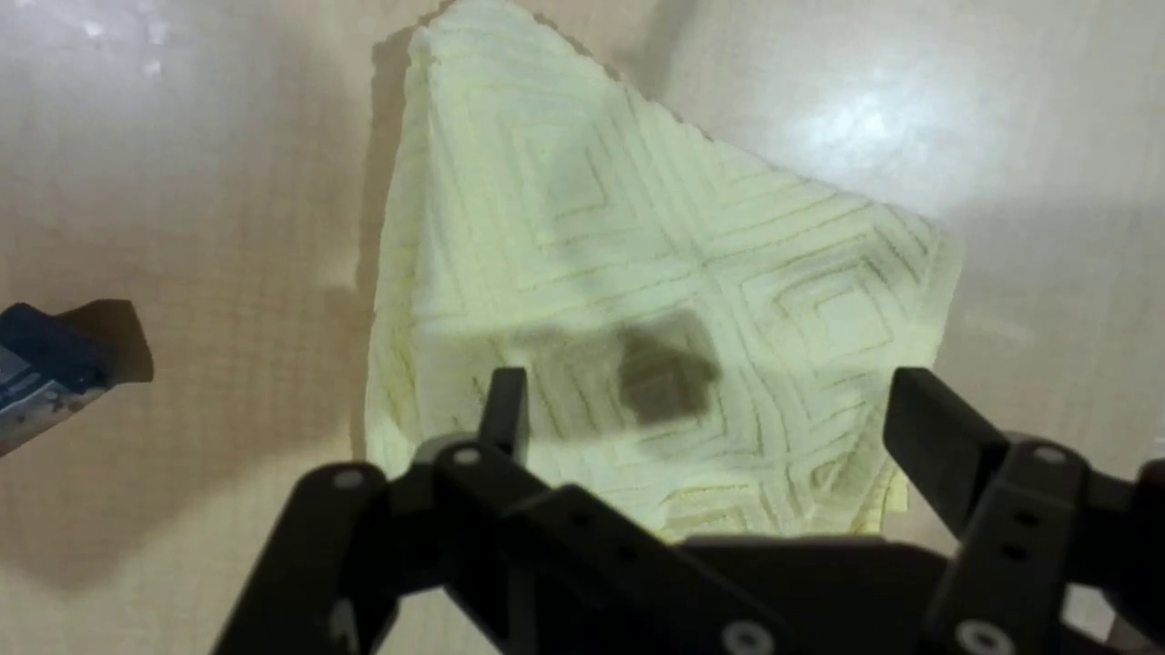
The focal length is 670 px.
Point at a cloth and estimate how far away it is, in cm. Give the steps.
Pixel: (710, 297)
Endpoints: (385, 222), (935, 351)
Apparent size = √((935 − 385)² + (351 − 222)²) = 565 px
Physical size ≈ 21.8 cm
Depth = focal length × physical size ÷ apparent size = 670 × 21.8 ÷ 565 = 25.9 cm
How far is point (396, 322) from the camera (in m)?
0.26
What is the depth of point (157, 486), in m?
0.29
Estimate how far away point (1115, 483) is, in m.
0.12
